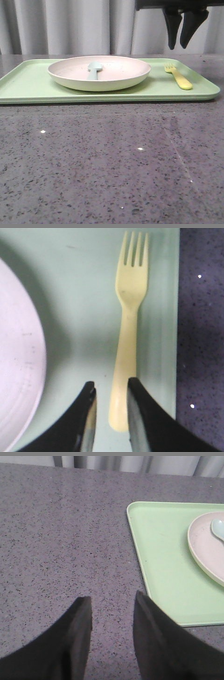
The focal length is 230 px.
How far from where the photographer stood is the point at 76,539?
0.39 meters

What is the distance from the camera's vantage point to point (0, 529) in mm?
377

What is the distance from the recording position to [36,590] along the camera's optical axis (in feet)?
1.03

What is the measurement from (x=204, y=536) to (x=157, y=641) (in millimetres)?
383

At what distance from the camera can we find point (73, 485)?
0.49 meters

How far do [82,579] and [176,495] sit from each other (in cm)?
31.5

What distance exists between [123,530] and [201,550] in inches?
5.52

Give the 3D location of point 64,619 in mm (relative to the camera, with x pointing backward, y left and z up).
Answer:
(-91, 19, -20)

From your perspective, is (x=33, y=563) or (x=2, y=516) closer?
(x=33, y=563)

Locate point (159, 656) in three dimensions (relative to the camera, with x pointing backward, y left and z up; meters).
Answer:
(-0.077, -0.016, -0.029)

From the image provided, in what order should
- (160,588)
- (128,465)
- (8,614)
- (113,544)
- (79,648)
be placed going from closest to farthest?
1. (79,648)
2. (8,614)
3. (160,588)
4. (113,544)
5. (128,465)

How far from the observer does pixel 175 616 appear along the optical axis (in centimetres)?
31.5

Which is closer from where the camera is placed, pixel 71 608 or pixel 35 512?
pixel 71 608

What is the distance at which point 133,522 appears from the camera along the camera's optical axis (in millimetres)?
429

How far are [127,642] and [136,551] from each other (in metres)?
0.16

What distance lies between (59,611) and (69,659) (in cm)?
23.1

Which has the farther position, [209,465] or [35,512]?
[209,465]

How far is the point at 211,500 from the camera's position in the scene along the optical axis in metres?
0.52

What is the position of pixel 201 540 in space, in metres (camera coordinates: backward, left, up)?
(-0.412, -0.161, 0.049)

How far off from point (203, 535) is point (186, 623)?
0.19m

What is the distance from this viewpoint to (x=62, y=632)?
3.17 inches

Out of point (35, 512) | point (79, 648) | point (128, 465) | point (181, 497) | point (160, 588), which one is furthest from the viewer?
point (128, 465)

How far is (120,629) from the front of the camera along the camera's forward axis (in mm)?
294
